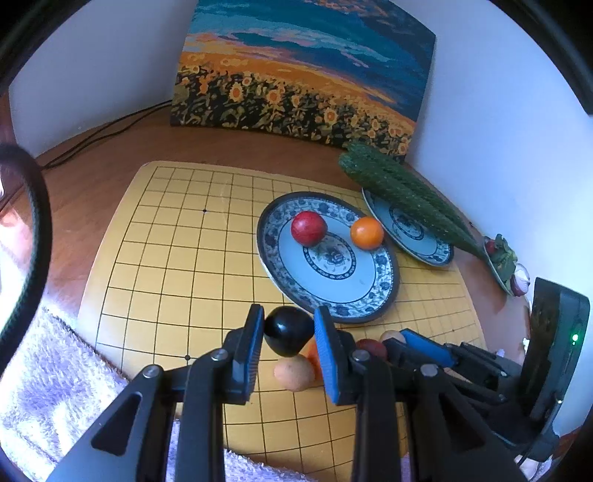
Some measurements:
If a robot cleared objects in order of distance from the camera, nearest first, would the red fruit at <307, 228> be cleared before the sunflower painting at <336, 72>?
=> yes
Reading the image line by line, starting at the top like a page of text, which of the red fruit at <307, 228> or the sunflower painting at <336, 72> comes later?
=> the red fruit
